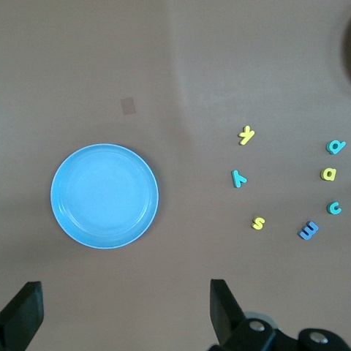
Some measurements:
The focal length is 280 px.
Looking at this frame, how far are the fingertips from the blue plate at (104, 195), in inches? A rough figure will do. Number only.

15

